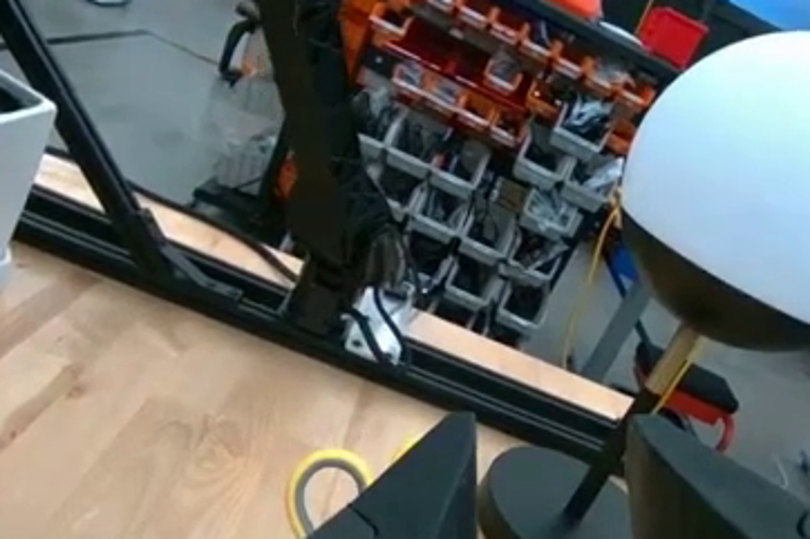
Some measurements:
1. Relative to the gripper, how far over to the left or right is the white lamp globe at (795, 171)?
Right: 16.5 cm.
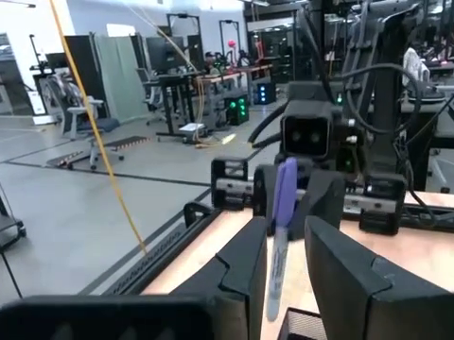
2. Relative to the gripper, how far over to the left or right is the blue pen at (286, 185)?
Right: 1.3 cm.
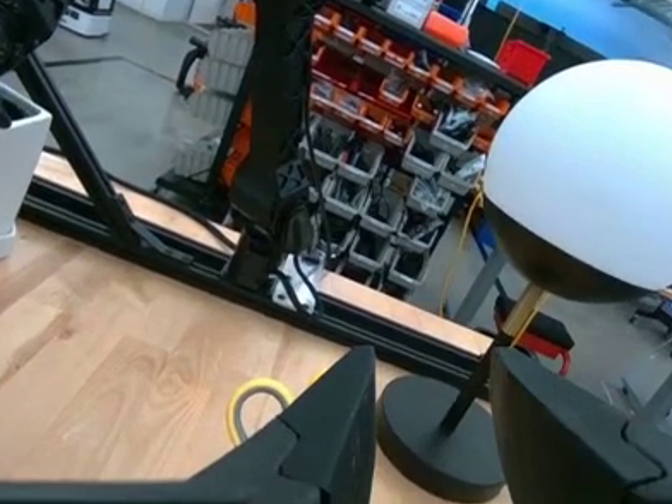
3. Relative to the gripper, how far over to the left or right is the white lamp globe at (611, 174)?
Right: 15.9 cm.
